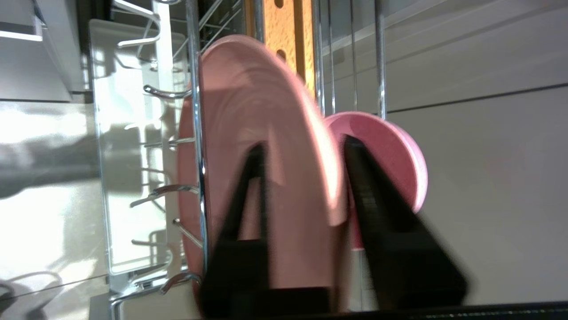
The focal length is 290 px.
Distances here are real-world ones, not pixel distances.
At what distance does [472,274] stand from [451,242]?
38 mm

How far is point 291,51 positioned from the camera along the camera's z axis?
9.10 inches

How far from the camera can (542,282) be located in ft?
0.883

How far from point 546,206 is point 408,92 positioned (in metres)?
0.200

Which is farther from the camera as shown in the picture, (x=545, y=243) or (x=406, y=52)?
(x=406, y=52)

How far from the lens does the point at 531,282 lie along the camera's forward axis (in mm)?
276

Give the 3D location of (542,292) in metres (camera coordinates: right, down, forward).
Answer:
(0.247, 0.123, 0.270)

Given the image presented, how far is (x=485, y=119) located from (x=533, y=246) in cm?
13.5

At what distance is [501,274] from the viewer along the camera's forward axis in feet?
0.976

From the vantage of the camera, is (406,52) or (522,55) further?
(406,52)

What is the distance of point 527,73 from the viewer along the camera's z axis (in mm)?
278

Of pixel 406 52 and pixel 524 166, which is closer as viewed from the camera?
pixel 524 166

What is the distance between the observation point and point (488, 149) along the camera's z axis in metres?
0.308

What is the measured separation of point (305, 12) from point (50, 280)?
674 mm

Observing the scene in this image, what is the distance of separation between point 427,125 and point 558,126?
5.06 inches

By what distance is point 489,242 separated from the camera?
30.7 cm

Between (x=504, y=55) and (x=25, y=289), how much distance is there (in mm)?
836

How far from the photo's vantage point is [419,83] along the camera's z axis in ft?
1.235

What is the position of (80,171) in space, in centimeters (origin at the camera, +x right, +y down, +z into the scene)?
(-41.1, 1.6, 57.9)

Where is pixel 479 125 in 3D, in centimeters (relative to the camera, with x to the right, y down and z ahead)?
(21.9, -4.3, 31.6)

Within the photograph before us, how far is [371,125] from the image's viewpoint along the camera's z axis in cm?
24.6
